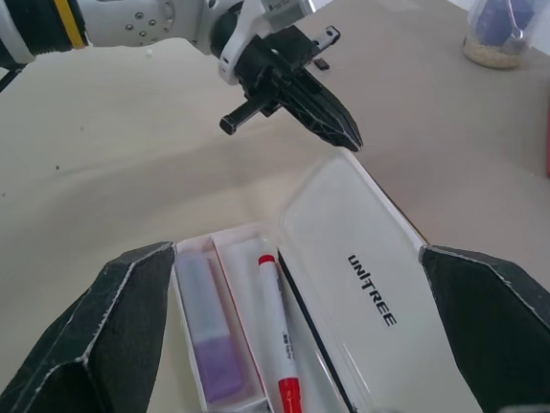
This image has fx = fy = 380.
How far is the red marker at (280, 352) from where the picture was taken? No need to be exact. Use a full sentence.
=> The range from the camera to the red marker at (280, 352) is 249 mm.
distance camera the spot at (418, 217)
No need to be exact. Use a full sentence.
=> The spot at (418, 217) sits 351 mm from the camera.
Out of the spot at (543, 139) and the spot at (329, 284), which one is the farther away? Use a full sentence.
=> In terms of distance to the camera, between the spot at (543, 139) and the spot at (329, 284) the larger belongs to the spot at (543, 139).
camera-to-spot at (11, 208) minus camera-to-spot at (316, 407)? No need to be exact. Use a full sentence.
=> The range offset of the spot at (11, 208) beyond the spot at (316, 407) is 107 mm.
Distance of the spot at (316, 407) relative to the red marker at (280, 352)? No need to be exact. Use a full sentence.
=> The real-world distance between the red marker at (280, 352) and the spot at (316, 407) is approximately 40 mm.
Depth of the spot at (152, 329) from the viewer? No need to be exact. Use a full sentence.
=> The distance from the camera to the spot at (152, 329) is 81 mm.
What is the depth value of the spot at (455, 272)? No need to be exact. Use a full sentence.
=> Along the camera's viewing axis, the spot at (455, 272) is 86 mm out.
